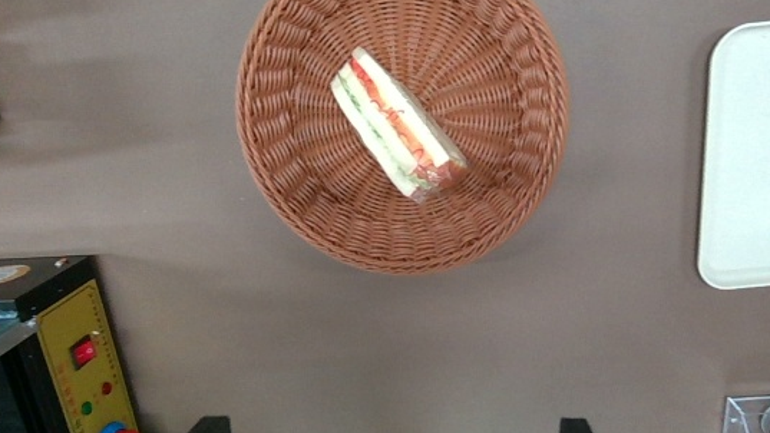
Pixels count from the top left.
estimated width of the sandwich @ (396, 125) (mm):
54
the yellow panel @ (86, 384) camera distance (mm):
563
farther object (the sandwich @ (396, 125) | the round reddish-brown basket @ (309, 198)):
round reddish-brown basket
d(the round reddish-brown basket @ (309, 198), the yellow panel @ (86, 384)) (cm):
30.0
